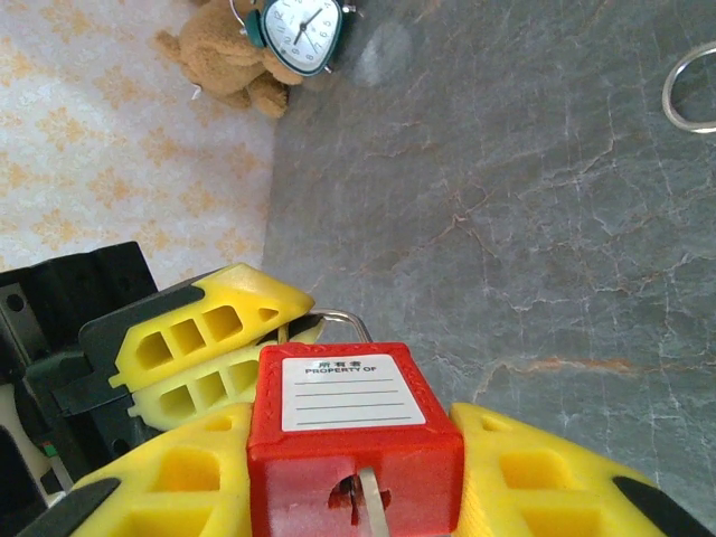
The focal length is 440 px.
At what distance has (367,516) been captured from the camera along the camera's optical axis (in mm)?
68

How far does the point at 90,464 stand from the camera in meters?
0.143

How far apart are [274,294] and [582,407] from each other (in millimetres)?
146

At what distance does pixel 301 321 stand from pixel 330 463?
8.2 cm

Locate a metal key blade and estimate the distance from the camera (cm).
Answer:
[371,509], 6.6 cm

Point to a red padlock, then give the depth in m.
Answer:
(352,420), 0.078 m

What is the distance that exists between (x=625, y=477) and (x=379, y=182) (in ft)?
1.053

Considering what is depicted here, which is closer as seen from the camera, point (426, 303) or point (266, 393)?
point (266, 393)

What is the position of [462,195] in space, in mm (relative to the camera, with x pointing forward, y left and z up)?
(274, -63, 44)

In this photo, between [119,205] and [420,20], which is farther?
[119,205]

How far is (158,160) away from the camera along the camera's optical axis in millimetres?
655

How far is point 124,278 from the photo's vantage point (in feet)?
0.595

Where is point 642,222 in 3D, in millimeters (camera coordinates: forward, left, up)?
(175, -113, 17)

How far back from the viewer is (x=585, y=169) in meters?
0.199

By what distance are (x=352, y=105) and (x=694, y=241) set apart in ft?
1.083

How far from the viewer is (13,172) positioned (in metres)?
0.577

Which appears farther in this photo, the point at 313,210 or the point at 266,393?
the point at 313,210

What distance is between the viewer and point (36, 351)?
14.7 centimetres

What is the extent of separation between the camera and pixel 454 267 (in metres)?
0.276
